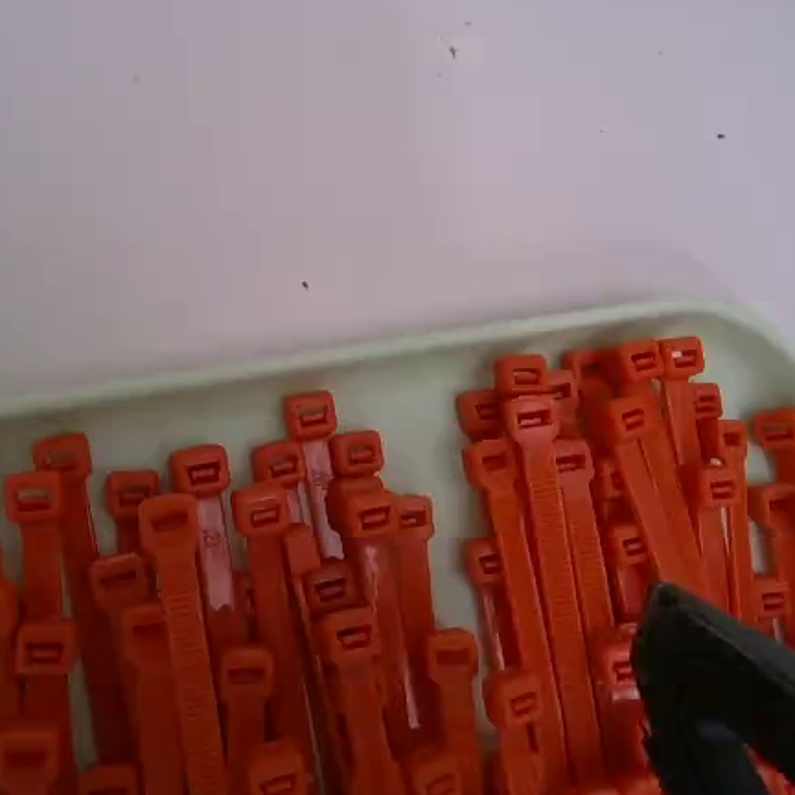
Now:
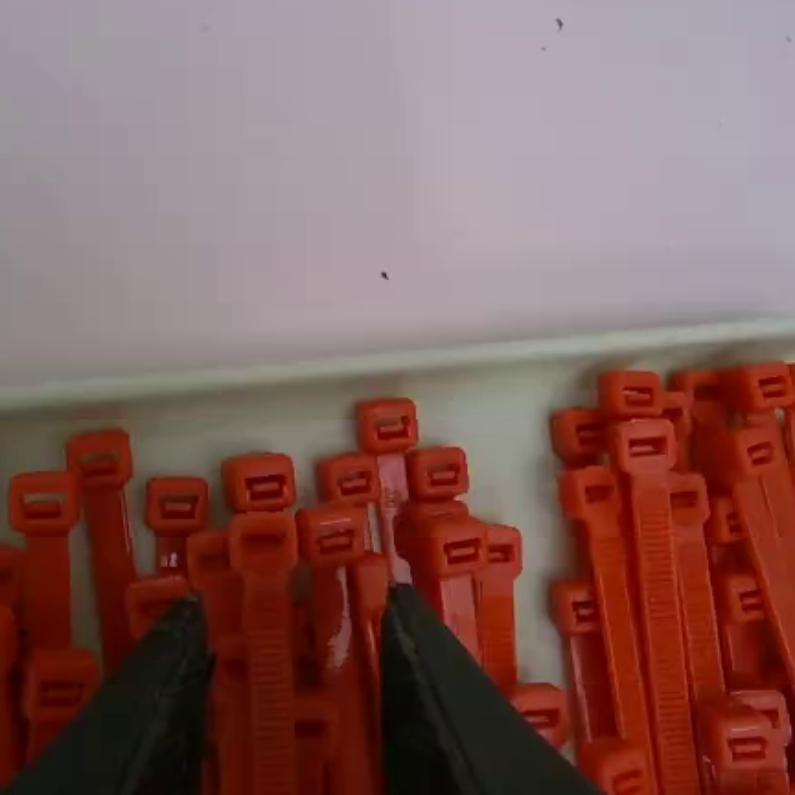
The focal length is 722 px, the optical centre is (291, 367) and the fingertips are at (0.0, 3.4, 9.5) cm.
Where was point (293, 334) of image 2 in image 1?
[228, 341]
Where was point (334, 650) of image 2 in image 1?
[271, 608]
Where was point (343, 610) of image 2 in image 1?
[278, 574]
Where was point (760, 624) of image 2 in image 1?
[643, 566]
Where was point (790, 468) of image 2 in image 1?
[667, 430]
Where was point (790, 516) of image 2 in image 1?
[666, 471]
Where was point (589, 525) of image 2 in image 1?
[488, 490]
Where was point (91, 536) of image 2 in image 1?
[61, 524]
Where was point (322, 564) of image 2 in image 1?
[255, 535]
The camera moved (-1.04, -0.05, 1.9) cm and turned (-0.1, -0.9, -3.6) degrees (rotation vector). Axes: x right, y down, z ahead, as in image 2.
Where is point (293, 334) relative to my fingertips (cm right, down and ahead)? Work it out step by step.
Match in image 1: (228, 341)
Lens distortion: small
Without the rotation = (228, 341) rotated by (0.1, 0.9, 3.6) degrees = (241, 336)
Shift in x = 241 − 293 = -52 px
Pixels from centre = 241 − 291 = -50 px
Depth = (focal length × move right − pixels from centre × move ahead) / shift = (722 × (-1.04) − (-50) × 1.9) / (-52) = (-750.88 − (-95)) / (-52) = -655.88 / (-52) = 12.6 cm
Right of the camera = (x − centre x) × depth / focal length = (293 − 291) × 12.6 / 722 = 0.0 cm
Down from the camera = (y − centre y) × depth / focal length = (334 − 367) × 12.6 / 722 = -0.6 cm
From the fingertips = (right, down, depth) − fingertips = (0.0, -0.6, 12.6) − (0.0, 3.4, 9.5) = (0.0, -4.0, 3.1) cm
Is that point where the fingertips would close? no
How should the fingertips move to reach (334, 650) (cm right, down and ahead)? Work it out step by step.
Match in image 1: (271, 608)
Lens distortion: small
Without the rotation = (271, 608) rotated by (0.1, 0.9, 3.6) degrees = (267, 605)
Shift in x = 267 − 334 = -67 px
Pixels from centre = 267 − 291 = -24 px
Depth = (focal length × move right − pixels from centre × move ahead) / shift = (722 × (-1.04) − (-24) × 1.9) / (-67) = (-750.88 − (-45.6)) / (-67) = -705.28 / (-67) = 10.5 cm
Right of the camera = (x − centre x) × depth / focal length = (334 − 291) × 10.5 / 722 = 0.6 cm
Down from the camera = (y − centre y) × depth / focal length = (650 − 367) × 10.5 / 722 = 4.1 cm
From the fingertips = (right, down, depth) − fingertips = (0.6, 4.1, 10.5) − (0.0, 3.4, 9.5) = (0.6, 0.7, 1.0) cm
Is that point where the fingertips would close? maybe
